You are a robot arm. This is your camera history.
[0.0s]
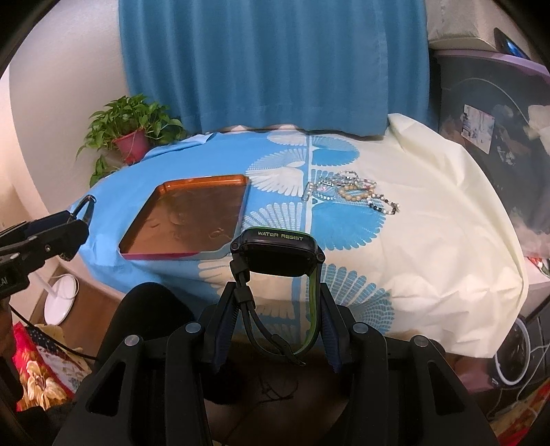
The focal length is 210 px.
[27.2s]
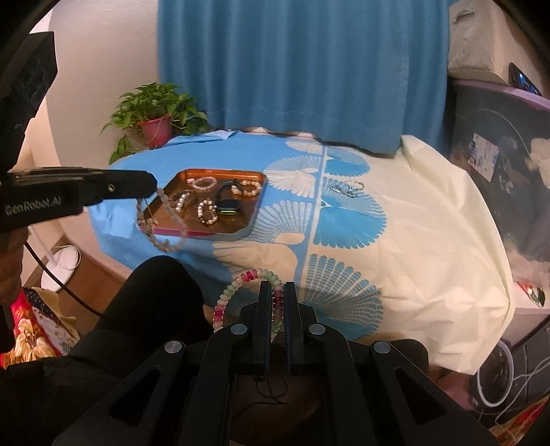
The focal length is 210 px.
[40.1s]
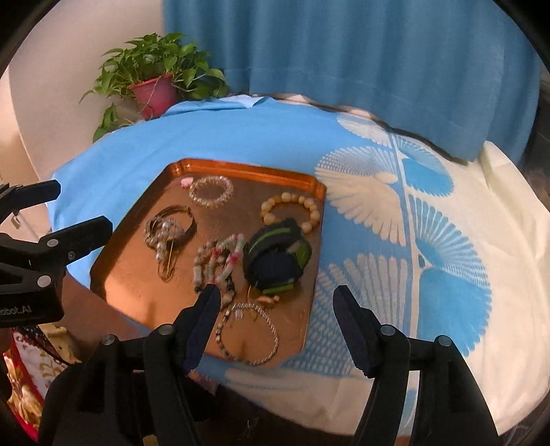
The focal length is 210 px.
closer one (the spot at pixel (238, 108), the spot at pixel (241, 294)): The spot at pixel (241, 294).
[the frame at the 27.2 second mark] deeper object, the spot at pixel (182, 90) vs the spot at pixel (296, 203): The spot at pixel (182, 90).
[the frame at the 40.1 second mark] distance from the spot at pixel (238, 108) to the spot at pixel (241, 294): 553 millimeters.
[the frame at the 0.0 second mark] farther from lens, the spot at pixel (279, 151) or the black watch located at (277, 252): The spot at pixel (279, 151).
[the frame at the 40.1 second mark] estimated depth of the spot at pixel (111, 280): 192 millimeters.
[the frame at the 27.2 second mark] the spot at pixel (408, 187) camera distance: 555 millimeters.
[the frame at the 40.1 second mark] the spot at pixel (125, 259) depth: 212 millimeters.
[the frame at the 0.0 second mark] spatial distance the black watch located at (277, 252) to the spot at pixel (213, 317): 53 millimeters.
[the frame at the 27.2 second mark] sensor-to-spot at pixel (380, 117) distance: 608 millimeters.
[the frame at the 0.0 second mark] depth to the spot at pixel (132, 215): 432 millimeters.
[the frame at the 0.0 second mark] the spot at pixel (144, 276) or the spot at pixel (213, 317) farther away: The spot at pixel (144, 276).
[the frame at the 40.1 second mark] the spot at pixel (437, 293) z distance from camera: 188 millimeters.
